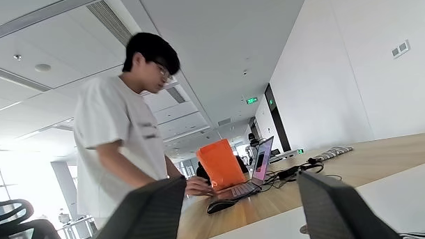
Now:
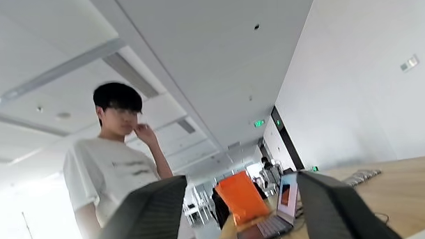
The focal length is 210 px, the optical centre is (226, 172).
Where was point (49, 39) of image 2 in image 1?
out of view
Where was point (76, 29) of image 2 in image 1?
out of view
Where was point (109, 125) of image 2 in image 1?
moved
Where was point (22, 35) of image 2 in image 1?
out of view
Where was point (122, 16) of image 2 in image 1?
out of view
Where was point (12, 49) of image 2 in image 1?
out of view
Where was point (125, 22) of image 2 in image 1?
out of view
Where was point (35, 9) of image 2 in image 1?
out of view
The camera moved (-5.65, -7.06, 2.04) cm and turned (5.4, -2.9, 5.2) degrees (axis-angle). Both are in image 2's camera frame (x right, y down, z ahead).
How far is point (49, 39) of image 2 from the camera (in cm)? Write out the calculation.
Same point in image 1: out of view, so can't triangulate
Estimated depth ~ 138.3 cm
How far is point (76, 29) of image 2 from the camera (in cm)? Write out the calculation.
Same point in image 1: out of view, so can't triangulate
Estimated depth ~ 140.0 cm
